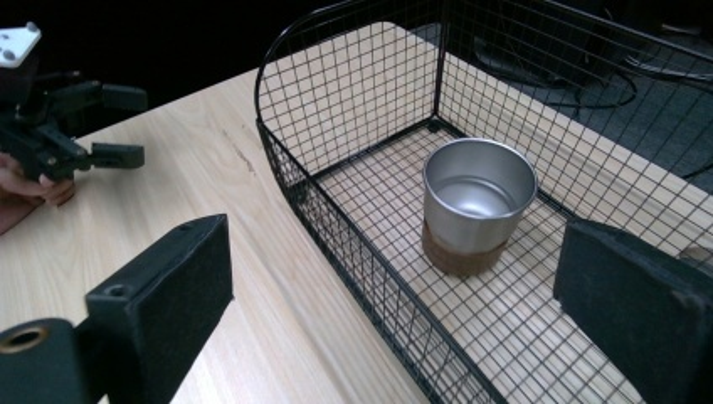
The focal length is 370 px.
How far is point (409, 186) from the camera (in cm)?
37.7
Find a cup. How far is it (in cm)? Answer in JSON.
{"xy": [478, 175], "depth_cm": 30.6}
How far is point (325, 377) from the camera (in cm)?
26.3
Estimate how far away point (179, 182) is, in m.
0.406
